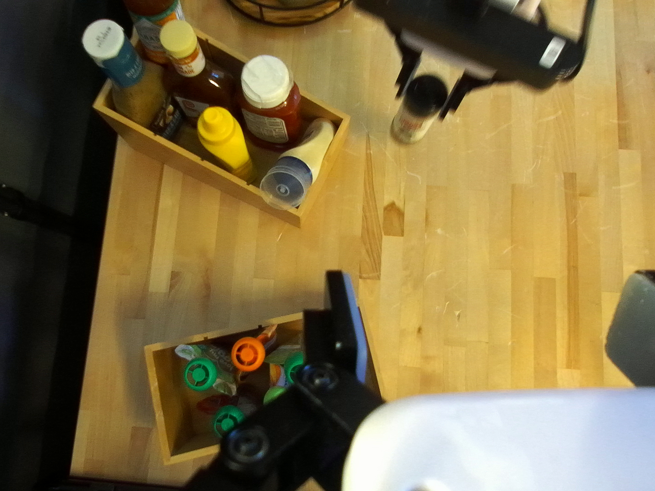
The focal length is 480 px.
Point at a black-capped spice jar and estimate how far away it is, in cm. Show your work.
Location: (415, 123)
Edges: (402, 102), (437, 116)
Apparent span = sqrt((437 - 402)^2 + (116 - 102)^2) = 38 px
Actual span ≈ 4.2 cm
Depth = focal length * actual span / apparent span = 480 * 4.2 / 38 = 53.1 cm
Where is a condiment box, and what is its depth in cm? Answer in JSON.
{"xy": [168, 154], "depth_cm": 60.8}
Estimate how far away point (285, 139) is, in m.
0.611
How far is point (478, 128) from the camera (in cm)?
65.9
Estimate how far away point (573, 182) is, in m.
0.640
